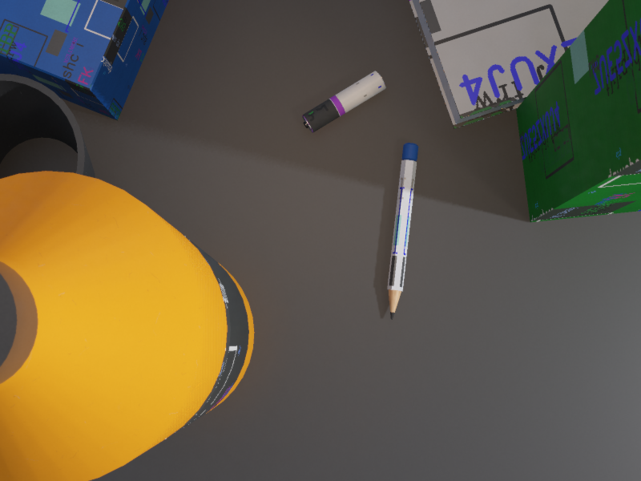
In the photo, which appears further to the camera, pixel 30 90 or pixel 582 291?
pixel 582 291

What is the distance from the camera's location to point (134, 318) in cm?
26.2

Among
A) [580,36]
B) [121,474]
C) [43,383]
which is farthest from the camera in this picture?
[121,474]

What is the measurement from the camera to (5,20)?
0.469 metres

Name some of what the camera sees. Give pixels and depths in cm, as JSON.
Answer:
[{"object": "pencil", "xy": [401, 224], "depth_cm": 51.8}]

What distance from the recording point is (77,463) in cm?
27.4

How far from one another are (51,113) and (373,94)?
0.521ft

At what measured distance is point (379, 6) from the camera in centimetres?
53.6

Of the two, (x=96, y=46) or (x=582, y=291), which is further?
(x=582, y=291)

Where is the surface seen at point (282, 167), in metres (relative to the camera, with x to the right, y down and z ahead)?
(-0.019, -0.037, 0.528)

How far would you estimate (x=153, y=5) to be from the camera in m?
0.512

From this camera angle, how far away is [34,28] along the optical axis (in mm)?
469

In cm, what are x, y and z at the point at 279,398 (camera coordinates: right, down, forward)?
(-2.1, 7.9, 51.7)

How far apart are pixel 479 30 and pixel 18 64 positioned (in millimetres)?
221

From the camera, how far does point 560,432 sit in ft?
1.691

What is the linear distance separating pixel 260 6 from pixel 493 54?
0.122 m

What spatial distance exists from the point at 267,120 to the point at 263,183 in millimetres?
33

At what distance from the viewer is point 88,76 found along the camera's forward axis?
1.532 feet
